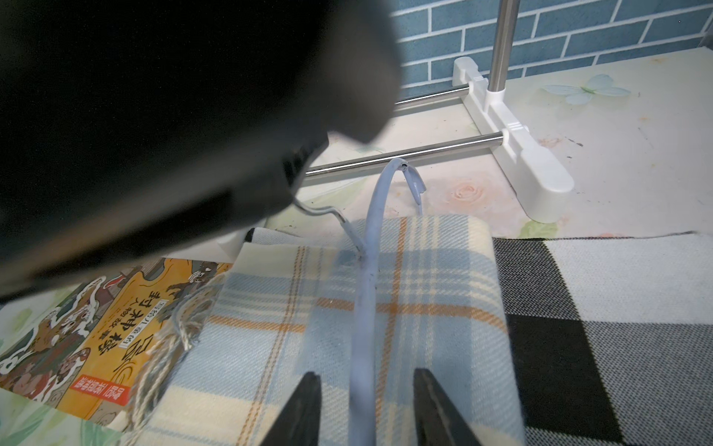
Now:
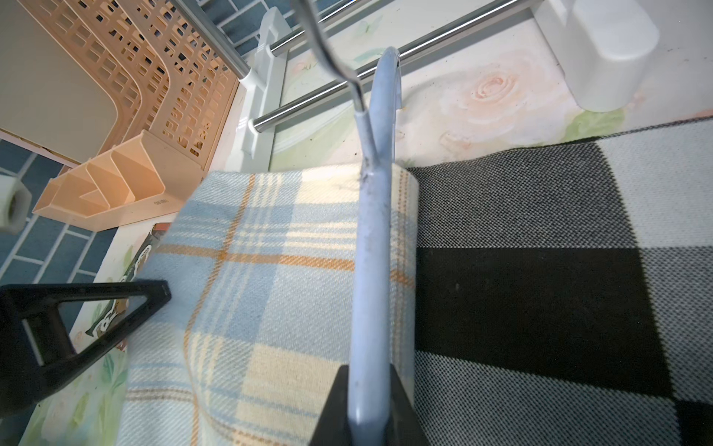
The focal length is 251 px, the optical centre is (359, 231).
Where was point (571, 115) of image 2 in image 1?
[523, 221]
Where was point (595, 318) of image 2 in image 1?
[559, 374]
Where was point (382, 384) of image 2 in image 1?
moved
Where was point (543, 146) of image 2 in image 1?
[507, 239]
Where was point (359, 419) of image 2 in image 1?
moved
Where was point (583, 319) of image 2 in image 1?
[551, 374]
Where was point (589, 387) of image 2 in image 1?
[563, 435]
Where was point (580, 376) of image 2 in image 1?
[555, 425]
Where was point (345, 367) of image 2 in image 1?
moved
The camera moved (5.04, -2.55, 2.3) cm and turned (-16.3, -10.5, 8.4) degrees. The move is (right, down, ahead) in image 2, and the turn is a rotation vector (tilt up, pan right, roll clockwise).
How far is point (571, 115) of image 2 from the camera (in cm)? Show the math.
In image 1: (523, 221)
Lens distortion: small
Without the rotation = (523, 221) rotated by (16.3, 10.5, -8.4) degrees = (605, 104)
Shift in x = 605 − 571 = 34 px
Pixels from centre = 605 − 359 = 246 px
Depth = (focal length × move right − pixels from centre × move ahead) ÷ shift = (251 × 5.04 − 246 × 2.3) ÷ 34 = (1265.04 − 565.8) ÷ 34 = 699.24 ÷ 34 = 20.6 cm
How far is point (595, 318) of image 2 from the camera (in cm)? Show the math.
In image 1: (559, 374)
Lens distortion: small, but non-square pixels can throw off triangulation
Depth ≈ 14.9 cm
